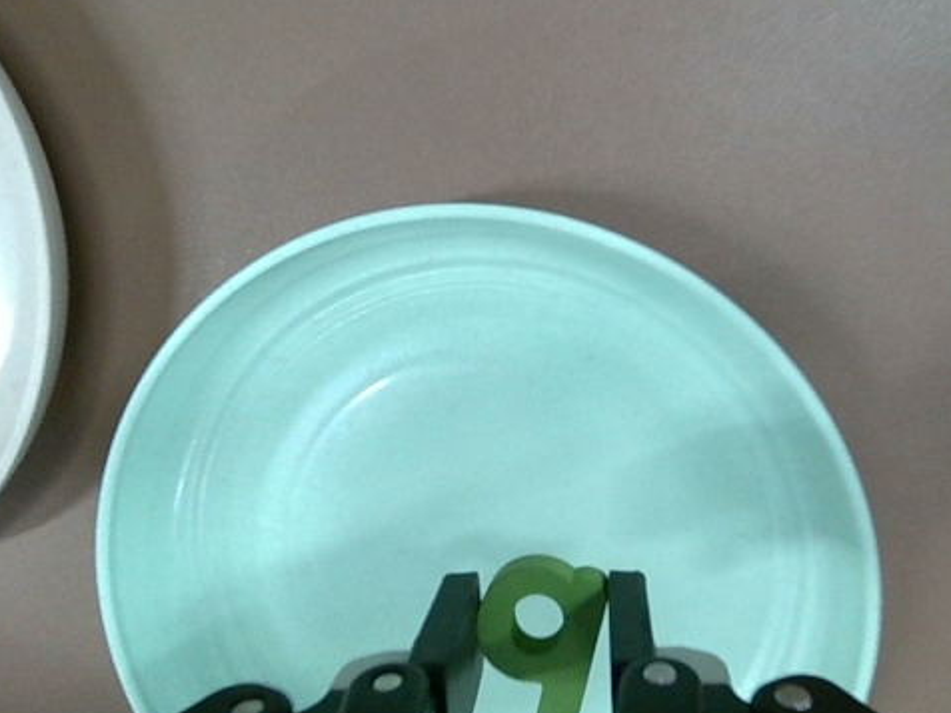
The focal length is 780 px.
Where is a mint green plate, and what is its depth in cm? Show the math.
Location: (436, 388)
Edges: (106, 473), (842, 442)
Apparent size = sqrt((842 - 106)^2 + (473 - 442)^2) = 737 px
Physical size: about 18.4 cm
Distance = focal length * physical size / apparent size = 780 * 18.4 / 737 = 19.5 cm
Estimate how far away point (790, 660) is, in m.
0.197
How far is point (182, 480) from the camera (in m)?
0.208
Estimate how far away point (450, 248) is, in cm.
18.8
